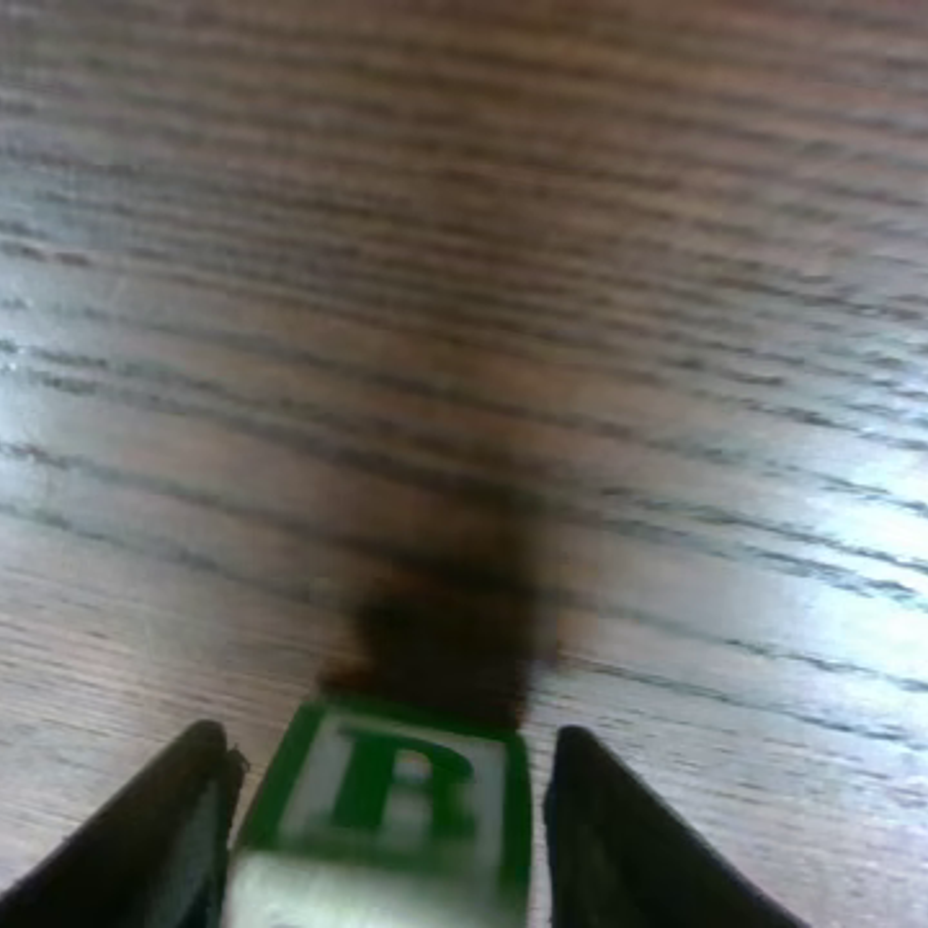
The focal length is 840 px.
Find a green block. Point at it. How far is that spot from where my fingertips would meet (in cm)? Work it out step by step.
Where the fingertips would meet: at (382, 768), depth ≈ 9.5 cm
Green block: at (382, 841), depth ≈ 8.7 cm
Forward = object depth − fingertip depth = 8.7 − 9.5 = -0.8 cm
Right of the fingertips ≈ 0.0 cm
Down from the fingertips ≈ 0.5 cm
Total distance = √(forward² + right² + down²) = √((-0.8)² + 0.0² + 0.5²) = 0.9 cm
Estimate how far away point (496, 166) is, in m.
0.07
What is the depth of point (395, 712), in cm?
10.5
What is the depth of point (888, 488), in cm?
7.7
